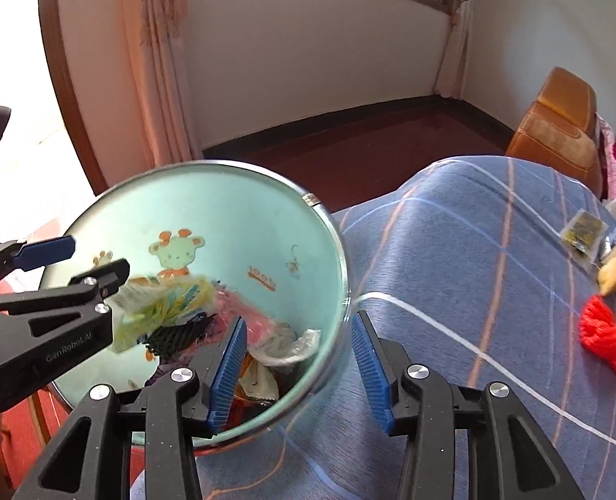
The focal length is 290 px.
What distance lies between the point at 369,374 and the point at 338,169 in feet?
4.17

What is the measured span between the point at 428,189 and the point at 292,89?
1.21 meters

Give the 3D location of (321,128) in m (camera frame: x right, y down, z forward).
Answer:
(0.078, -0.668, 1.470)

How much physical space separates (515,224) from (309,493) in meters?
0.24

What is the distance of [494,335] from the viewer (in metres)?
0.13

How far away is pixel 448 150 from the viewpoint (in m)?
1.59

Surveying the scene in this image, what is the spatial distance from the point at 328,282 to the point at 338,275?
0.02 m

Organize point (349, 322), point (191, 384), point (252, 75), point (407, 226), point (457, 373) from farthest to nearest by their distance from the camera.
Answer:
1. point (252, 75)
2. point (407, 226)
3. point (349, 322)
4. point (457, 373)
5. point (191, 384)

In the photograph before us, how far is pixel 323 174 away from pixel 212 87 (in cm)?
61.1

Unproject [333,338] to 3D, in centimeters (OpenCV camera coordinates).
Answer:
(1.3, 4.4, 13.8)

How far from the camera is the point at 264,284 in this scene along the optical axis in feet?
1.02

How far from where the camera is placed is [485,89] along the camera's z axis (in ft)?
5.83

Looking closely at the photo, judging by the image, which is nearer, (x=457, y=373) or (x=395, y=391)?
(x=395, y=391)

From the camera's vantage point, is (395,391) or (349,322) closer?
(395,391)

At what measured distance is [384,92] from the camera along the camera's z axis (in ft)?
5.28

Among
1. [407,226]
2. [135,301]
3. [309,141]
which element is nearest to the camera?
[407,226]

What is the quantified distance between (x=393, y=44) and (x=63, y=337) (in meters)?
1.90

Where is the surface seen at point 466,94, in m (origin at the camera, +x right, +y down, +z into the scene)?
(1.395, -1.341, 1.933)

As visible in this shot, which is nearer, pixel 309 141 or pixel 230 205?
pixel 230 205

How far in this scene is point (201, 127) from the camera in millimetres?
1024

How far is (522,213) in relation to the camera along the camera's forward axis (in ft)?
0.69

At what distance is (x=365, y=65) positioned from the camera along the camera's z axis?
1346 mm

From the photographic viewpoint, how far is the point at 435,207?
0.632ft
